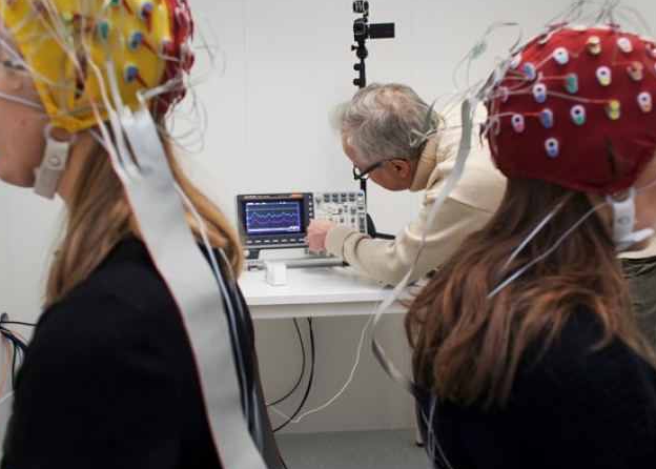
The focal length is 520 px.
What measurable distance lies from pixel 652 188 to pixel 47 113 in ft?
2.68

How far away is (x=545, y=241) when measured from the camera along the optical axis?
29.1 inches

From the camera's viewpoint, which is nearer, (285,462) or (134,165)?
(134,165)

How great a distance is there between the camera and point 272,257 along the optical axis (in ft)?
7.32

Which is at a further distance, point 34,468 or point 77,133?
point 77,133

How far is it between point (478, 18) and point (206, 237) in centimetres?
205

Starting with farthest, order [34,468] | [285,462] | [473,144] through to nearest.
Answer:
1. [285,462]
2. [473,144]
3. [34,468]

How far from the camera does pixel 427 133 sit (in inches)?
56.9

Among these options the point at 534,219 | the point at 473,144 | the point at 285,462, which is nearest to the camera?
the point at 534,219

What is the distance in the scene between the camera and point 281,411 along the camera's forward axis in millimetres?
2441

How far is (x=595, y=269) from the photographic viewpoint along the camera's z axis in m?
0.71

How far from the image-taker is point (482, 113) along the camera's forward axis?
57.2 inches

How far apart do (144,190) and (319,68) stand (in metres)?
1.78

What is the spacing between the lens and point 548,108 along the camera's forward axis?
0.70 m

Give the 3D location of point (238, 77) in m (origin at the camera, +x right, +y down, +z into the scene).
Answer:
(-0.39, -0.68, 2.22)

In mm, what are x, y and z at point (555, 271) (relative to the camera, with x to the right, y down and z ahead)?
(309, 51, 716)

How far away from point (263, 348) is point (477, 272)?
1798 millimetres

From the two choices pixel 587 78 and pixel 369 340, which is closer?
pixel 587 78

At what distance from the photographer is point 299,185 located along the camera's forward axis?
231 centimetres

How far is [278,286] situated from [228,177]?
797 millimetres

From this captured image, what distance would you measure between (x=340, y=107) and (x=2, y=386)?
168 cm

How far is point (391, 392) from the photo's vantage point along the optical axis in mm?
2474

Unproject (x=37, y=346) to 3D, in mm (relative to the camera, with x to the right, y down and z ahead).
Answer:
(-279, 107, 487)
